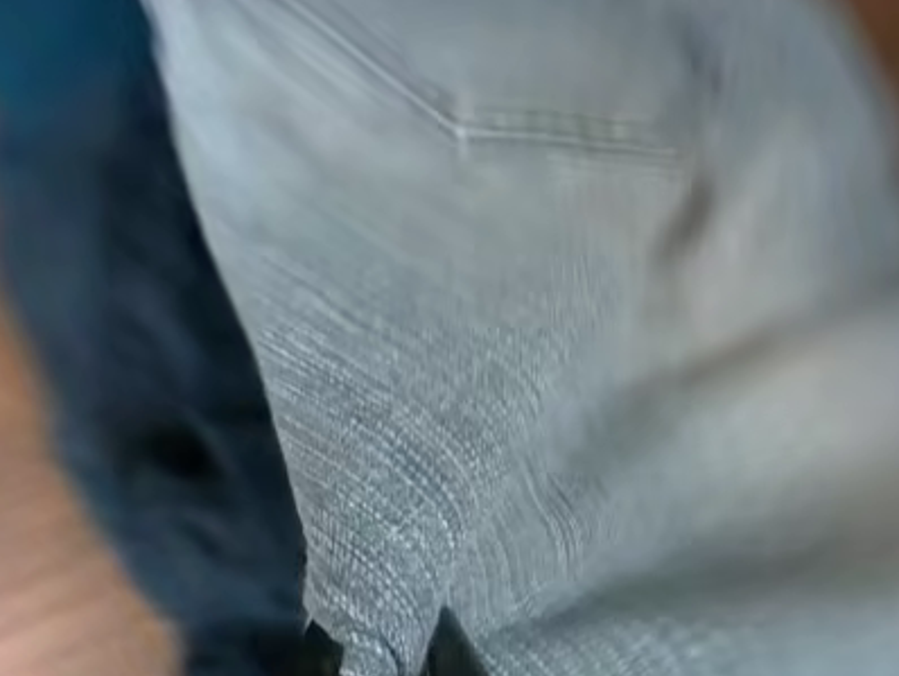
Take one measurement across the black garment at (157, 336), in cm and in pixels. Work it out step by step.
Actual span ≈ 6.8 cm
Opposite edges: (44, 372), (234, 312)
Apparent span = √((234 − 44)² + (372 − 312)²) = 199 px
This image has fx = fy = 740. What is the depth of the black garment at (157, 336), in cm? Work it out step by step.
Depth = focal length × actual span / apparent span = 740 × 6.8 / 199 = 25.3 cm
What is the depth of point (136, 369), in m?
0.238
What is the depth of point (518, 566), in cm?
22.4
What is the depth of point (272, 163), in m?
0.258
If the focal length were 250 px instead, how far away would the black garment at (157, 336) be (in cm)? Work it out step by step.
Depth = focal length × actual span / apparent span = 250 × 6.8 / 199 = 8.5 cm
